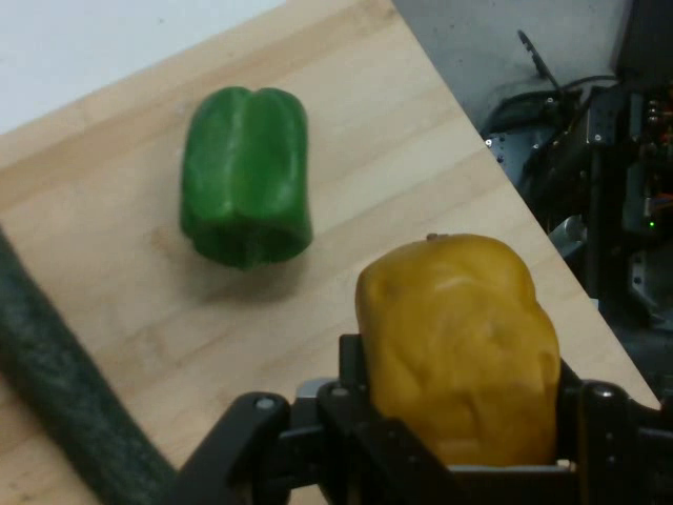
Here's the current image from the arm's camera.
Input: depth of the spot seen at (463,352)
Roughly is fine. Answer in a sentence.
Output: The camera is separated from the spot seen at (463,352) by 6 inches.
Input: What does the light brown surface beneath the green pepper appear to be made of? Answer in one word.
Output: Wood
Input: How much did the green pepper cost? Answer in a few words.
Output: Can't tell from the photo.
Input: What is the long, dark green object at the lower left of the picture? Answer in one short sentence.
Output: It looks like a cucumber.
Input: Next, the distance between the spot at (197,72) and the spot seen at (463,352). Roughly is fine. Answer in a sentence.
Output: Taking depth into account, the spot at (197,72) and the spot seen at (463,352) are 12 inches apart.
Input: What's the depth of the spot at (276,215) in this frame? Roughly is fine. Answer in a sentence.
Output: Along the camera's viewing axis, the spot at (276,215) is 12 inches out.
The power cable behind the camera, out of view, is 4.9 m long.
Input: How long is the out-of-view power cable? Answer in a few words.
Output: 4.9 m
